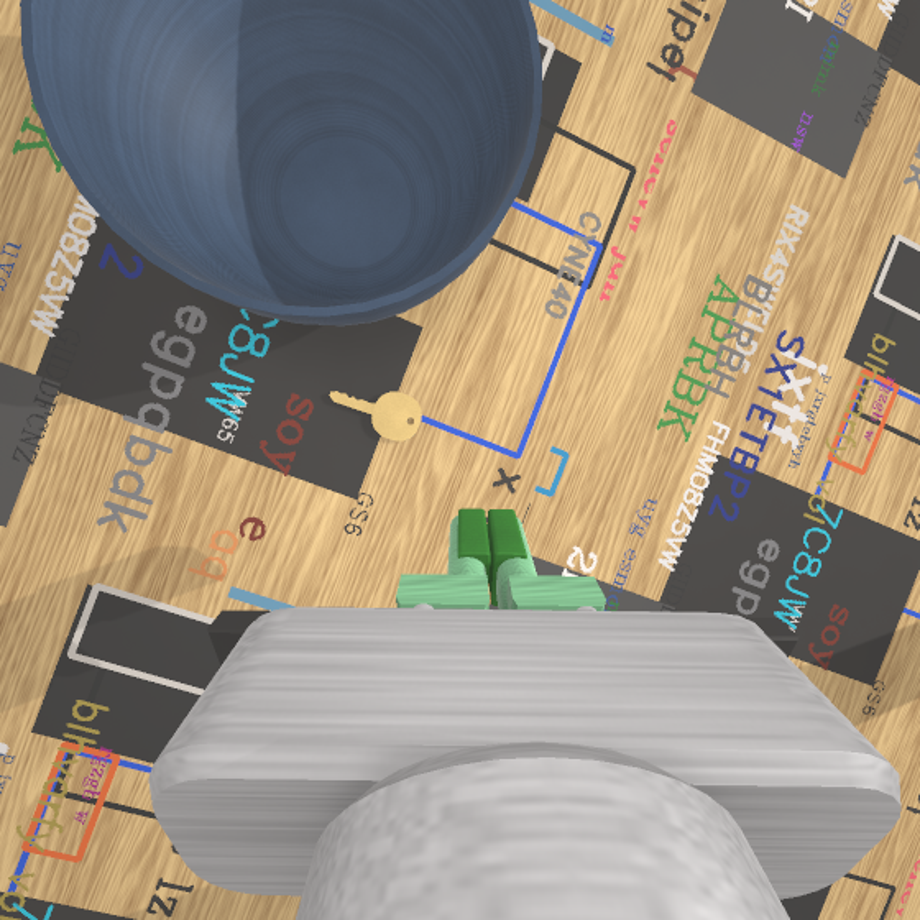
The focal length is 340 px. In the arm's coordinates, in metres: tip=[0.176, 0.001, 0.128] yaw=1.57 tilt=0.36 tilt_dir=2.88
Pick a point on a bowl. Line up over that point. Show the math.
Bowl: at (293, 138)
Spot straight below the gripper: (464, 501)
Error right in the image ≈ -0.088 m
Error up in the image ≈ 0.183 m
Image right, in the arm's axes = (cos(yaw), sin(yaw)) = (cos(1.57), sin(1.57)) = (0.001, 1.000)
Image up, in the arm's axes = (-sin(yaw), cos(yaw)) = (-1.000, 0.001)
Move = error right × image right + error up × image up = -0.088 × (0.001, 1.000) + 0.183 × (-1.000, 0.001) = (-0.183, -0.088) m
Goal = tip + move = (0.176, 0.001) + (-0.183, -0.088) = (-0.007, -0.087) m
Distance to move = √((-0.183)² + (-0.088)²) = 0.203 m
Lined up before moving (within 0.02 m)? 0.203 ≥ 0.02, so no
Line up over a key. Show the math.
Key: at (388, 413)
Spot straight below the gripper: (464, 501)
Error right in the image ≈ -0.042 m
Error up in the image ≈ 0.049 m
Image right, in the arm's axes = (cos(yaw), sin(yaw)) = (cos(1.57), sin(1.57)) = (0.001, 1.000)
Image up, in the arm's axes = (-sin(yaw), cos(yaw)) = (-1.000, 0.001)
Move = error right × image right + error up × image up = -0.042 × (0.001, 1.000) + 0.049 × (-1.000, 0.001) = (-0.049, -0.042) m
Goal = tip + move = (0.176, 0.001) + (-0.049, -0.042) = (0.127, -0.041) m
Distance to move = √((-0.049)² + (-0.042)²) = 0.065 m
Lined up before moving (within 0.02 m)? 0.065 ≥ 0.02, so no
